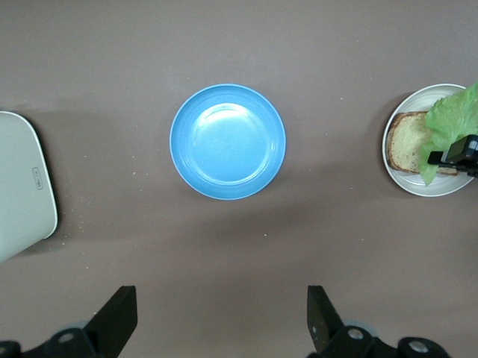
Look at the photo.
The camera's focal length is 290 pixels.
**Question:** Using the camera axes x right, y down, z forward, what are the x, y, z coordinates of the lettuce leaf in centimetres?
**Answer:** (31.9, -9.6, 43.4)

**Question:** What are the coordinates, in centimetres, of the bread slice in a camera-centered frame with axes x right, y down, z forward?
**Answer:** (29.1, -8.7, 49.9)

